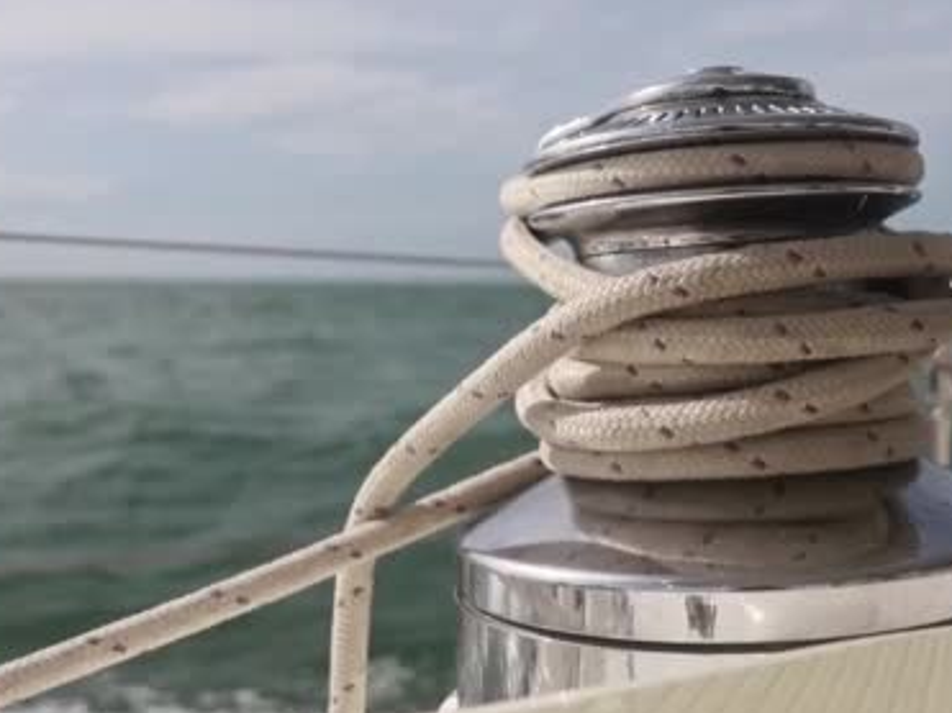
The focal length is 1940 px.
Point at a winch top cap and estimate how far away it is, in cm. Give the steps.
Position in the image: (709, 116)
Opposite edges: (545, 137), (909, 126)
Apparent size = √((909 - 545)² + (137 - 126)²) = 364 px
True size ≈ 11.1 cm
Depth = focal length · true size / apparent size = 1940 · 11.1 / 364 = 59.2 cm
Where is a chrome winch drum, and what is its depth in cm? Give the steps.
Position in the image: (750, 596)
Opposite edges: (709, 662), (745, 73)
Apparent size = √((745 - 709)² + (662 - 73)²) = 590 px
True size ≈ 17.3 cm
Depth = focal length · true size / apparent size = 1940 · 17.3 / 590 = 56.9 cm
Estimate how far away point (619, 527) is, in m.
0.576
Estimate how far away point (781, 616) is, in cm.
53.6
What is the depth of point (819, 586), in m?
0.537
